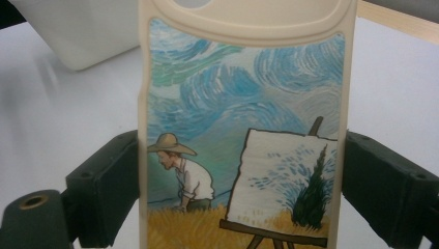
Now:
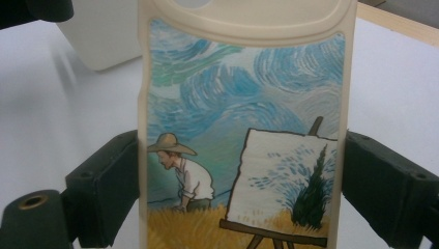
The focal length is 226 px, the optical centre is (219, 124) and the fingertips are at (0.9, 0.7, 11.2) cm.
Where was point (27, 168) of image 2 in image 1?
[15, 169]
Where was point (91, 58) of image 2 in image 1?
[71, 58]
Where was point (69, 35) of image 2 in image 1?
[47, 36]
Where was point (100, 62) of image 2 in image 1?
[80, 62]
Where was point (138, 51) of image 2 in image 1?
[119, 49]
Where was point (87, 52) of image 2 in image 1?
[66, 52]
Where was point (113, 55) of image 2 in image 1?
[92, 54]
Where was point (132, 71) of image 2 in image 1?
[112, 69]
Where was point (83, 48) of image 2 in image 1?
[62, 48]
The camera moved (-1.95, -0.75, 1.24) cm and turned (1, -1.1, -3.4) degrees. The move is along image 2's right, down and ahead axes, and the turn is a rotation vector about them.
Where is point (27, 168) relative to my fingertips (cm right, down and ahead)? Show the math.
In image 1: (15, 169)
Lens distortion: small
Without the rotation = (15, 169) rotated by (-1, 1.1, 3.4) degrees = (20, 160)
Shift in y = 160 - 168 = -8 px, too small to triangulate
Estimated depth ≈ 20.4 cm
Right of the camera ≈ -17.5 cm
Down from the camera ≈ 4.0 cm
Offset = (right, down, depth) - fingertips = (-17.5, 4.0, 20.4) - (0.9, 0.7, 11.2) = (-18.4, 3.3, 9.2) cm
Between the fingers? no
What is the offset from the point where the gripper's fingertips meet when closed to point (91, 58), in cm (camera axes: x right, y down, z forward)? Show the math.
In image 1: (71, 58)
Lens distortion: small
Without the rotation = (71, 58) rotated by (-1, 1.1, 3.4) degrees = (82, 55)
Shift in x = 82 - 91 = -9 px, too small to triangulate
Estimated depth ≈ 27.7 cm
Right of the camera = (x - centre x) · depth / focal length = (91 - 219) · 27.7 / 226 = -15.7 cm
Down from the camera = (y - centre y) · depth / focal length = (58 - 124) · 27.7 / 226 = -8.1 cm
Offset = (right, down, depth) - fingertips = (-15.7, -8.1, 27.7) - (0.9, 0.7, 11.2) = (-16.6, -8.8, 16.5) cm
Between the fingers? no
